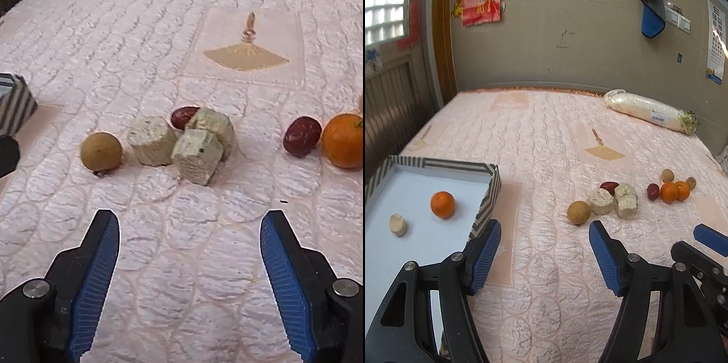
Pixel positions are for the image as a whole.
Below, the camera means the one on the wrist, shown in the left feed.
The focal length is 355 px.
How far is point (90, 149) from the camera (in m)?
0.226
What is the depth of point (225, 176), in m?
0.218
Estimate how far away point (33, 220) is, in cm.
21.7
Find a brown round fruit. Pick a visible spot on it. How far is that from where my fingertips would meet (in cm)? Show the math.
Where the fingertips would meet: pixel (186, 227), depth ≈ 12.9 cm
Brown round fruit: pixel (101, 152), depth ≈ 22.5 cm
Ahead = object depth - fingertip depth = 22.5 - 12.9 = 9.6 cm
Right of the fingertips ≈ -5.4 cm
Down from the fingertips ≈ -2.2 cm
Total distance = √(ahead² + right² + down²) = √(9.6² + (-5.4)² + (-2.2)²) = 11.2 cm
